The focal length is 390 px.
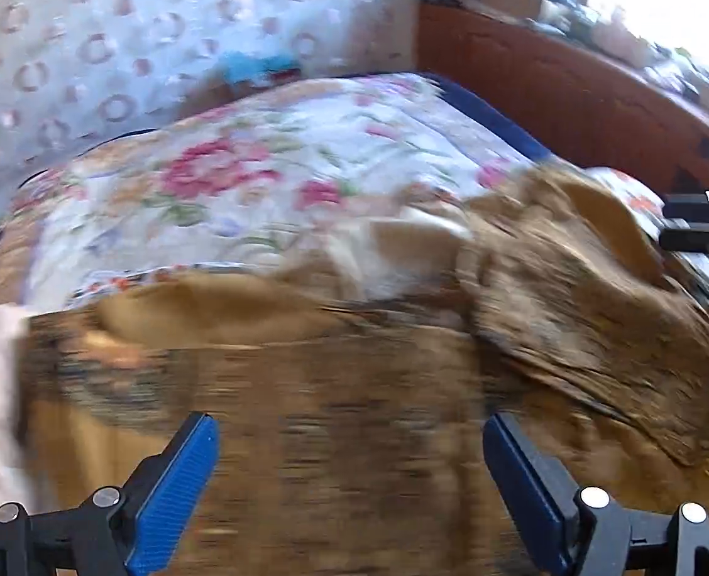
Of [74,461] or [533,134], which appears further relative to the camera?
[533,134]

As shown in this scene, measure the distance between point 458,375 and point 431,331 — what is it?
0.023 metres

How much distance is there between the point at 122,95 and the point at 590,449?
175.8 centimetres

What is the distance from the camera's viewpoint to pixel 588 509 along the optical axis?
0.194 ft

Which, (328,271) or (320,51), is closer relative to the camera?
(328,271)

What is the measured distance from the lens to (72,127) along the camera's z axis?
3.962 ft

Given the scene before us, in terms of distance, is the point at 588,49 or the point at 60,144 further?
the point at 60,144

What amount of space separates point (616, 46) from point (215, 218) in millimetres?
1470

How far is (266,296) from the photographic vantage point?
0.618ft

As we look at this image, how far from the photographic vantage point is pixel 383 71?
5.491ft

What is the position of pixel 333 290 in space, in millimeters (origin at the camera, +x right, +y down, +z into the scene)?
(-10, 1, 189)

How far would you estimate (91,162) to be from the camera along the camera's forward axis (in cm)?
81.0

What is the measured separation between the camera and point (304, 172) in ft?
2.376

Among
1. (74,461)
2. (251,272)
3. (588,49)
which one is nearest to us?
(74,461)

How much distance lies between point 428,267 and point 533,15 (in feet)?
4.918

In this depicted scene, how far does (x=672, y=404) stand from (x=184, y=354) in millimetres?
250

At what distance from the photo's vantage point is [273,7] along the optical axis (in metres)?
1.289

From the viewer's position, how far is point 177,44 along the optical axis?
1228 mm

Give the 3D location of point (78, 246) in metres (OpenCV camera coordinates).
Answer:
(-0.509, -0.088, 0.589)

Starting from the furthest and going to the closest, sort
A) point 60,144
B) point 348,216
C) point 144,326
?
point 60,144, point 348,216, point 144,326

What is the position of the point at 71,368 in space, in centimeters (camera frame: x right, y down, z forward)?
(-12.1, 3.2, 13.2)

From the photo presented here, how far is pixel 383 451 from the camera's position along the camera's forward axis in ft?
0.456

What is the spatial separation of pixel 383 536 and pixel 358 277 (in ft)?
0.393
